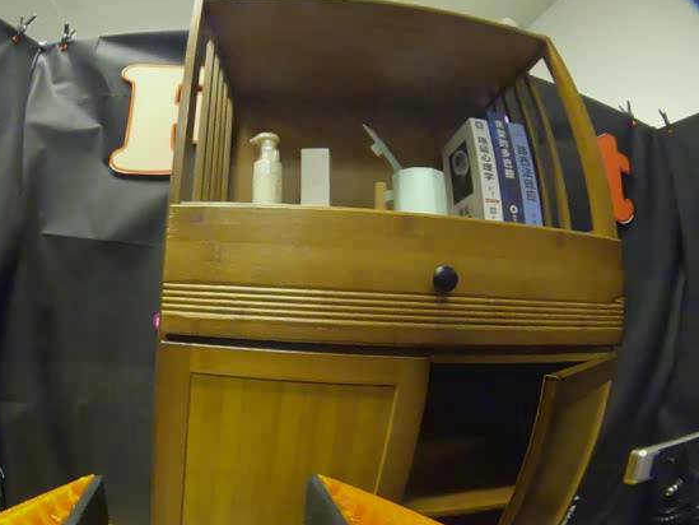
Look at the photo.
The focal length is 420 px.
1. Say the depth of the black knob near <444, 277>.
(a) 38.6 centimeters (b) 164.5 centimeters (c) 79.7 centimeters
(a) 38.6 centimeters
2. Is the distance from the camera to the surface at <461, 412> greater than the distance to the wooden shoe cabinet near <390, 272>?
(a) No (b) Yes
(b) Yes
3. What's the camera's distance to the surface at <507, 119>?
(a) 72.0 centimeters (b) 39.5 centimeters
(a) 72.0 centimeters
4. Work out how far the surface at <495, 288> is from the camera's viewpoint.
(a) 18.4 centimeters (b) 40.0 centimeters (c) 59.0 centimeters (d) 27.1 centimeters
(b) 40.0 centimeters
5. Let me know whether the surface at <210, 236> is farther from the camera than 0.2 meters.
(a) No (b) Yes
(b) Yes
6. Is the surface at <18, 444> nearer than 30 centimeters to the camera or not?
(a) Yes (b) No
(b) No
